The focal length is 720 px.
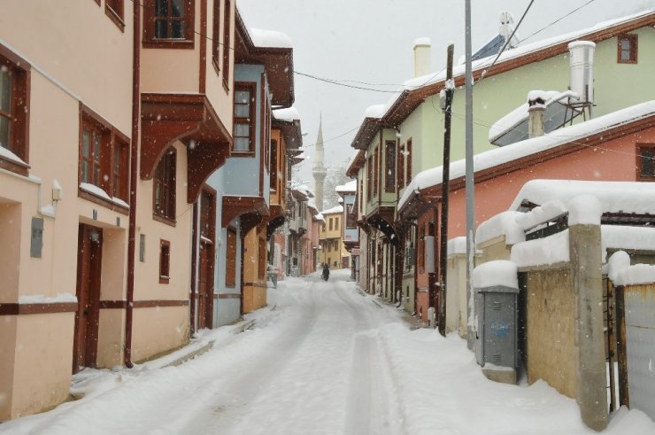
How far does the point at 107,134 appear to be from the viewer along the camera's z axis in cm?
1073

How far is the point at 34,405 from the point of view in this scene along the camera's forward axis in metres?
7.76

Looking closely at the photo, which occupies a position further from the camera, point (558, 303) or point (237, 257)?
point (237, 257)

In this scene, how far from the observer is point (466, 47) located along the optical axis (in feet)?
49.6

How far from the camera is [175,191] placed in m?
14.5

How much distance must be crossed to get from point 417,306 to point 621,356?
18195mm

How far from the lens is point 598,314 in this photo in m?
6.84

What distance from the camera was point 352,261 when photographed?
7156 centimetres

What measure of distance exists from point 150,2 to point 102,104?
10.4 feet

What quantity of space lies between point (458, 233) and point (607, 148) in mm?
4628

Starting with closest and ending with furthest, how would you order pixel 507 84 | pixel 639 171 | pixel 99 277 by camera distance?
pixel 99 277, pixel 639 171, pixel 507 84

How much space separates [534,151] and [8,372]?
1527 cm

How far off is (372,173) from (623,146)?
14.9 m

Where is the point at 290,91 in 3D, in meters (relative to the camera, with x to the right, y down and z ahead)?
(-1.20, -4.09, 23.59)

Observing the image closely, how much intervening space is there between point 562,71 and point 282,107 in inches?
388

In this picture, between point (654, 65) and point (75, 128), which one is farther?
point (654, 65)

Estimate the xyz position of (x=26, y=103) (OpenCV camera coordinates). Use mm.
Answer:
(-3128, -1189, 7539)

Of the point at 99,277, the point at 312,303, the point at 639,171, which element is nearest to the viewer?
the point at 99,277

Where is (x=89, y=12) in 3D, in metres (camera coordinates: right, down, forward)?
(-3.15, -2.71, 9.59)

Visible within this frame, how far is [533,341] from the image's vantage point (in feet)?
30.5

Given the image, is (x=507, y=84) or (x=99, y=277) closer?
(x=99, y=277)

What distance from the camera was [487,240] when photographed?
13320 mm

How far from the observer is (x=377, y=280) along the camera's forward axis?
42.3m
